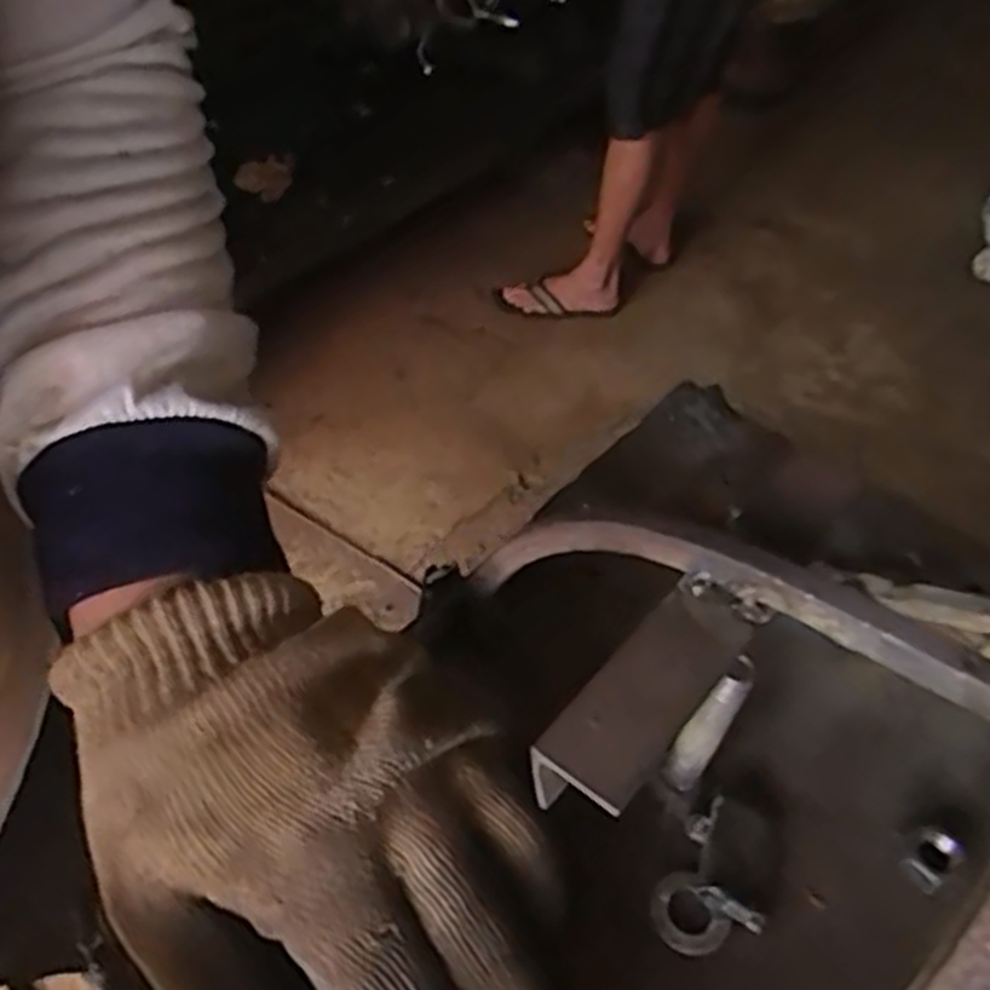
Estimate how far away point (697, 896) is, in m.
0.28
